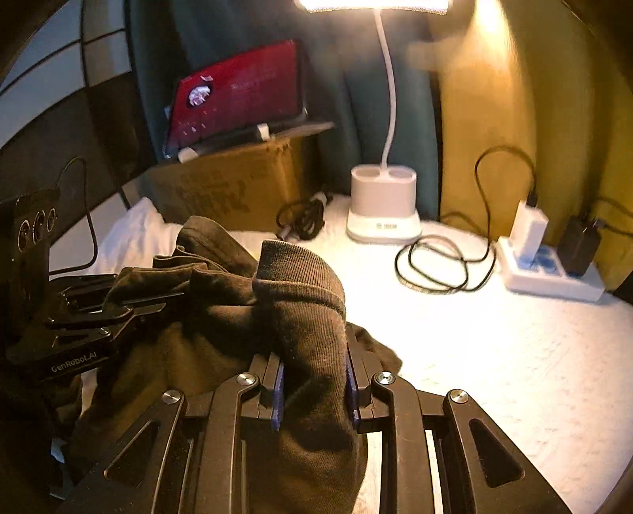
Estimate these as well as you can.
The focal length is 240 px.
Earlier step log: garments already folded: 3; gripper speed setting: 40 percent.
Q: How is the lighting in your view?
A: Warm and bright near the lamp, dim at the left
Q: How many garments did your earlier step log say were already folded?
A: 3 garments
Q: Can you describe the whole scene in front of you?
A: A dark, bunched-up garment is held in the black gripper jaws in the foreground, above a white surface. Behind it are a lamp with a white base, a cardboard box with a dark red device on top, and a white power strip with plugs and black cables. Blue-grey and yellow curtains hang in the background.
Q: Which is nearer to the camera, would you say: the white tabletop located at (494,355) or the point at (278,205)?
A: the white tabletop located at (494,355)
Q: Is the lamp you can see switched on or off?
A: Switched on
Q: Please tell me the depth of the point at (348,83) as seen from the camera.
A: That's 0.251 m.
